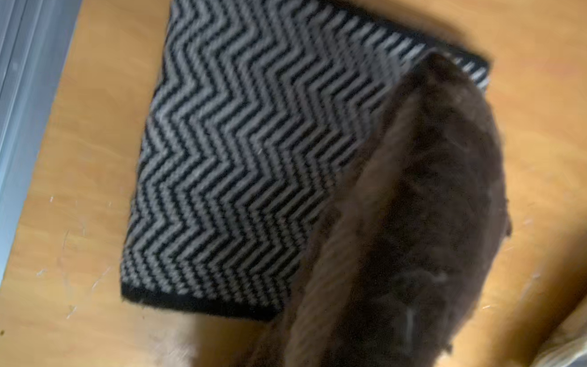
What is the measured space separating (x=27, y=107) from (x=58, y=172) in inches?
1.91

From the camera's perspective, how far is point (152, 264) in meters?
0.21

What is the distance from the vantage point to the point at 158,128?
0.711 feet

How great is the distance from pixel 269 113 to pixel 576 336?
347 mm

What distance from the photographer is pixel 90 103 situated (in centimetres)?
23.0

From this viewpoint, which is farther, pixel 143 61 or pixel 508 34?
pixel 508 34

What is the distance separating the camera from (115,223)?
0.23 meters

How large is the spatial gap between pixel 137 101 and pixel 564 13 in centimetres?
39.6

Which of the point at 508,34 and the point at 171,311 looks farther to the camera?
the point at 508,34

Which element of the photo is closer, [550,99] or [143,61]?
[143,61]

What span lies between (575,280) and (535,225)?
0.08 metres

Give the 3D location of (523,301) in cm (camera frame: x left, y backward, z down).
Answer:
(-23.9, -30.1, 11.6)

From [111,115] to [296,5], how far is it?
0.16 metres

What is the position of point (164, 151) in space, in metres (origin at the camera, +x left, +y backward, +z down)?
(0.092, -0.217, -0.020)

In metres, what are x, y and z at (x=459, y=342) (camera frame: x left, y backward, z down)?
(-0.167, -0.289, 0.151)

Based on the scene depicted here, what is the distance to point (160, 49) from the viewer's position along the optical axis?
237 millimetres

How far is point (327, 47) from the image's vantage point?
239 millimetres

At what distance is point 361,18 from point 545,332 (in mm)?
352

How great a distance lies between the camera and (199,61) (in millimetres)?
221

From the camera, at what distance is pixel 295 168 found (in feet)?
0.77

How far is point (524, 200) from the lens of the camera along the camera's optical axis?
0.30 meters
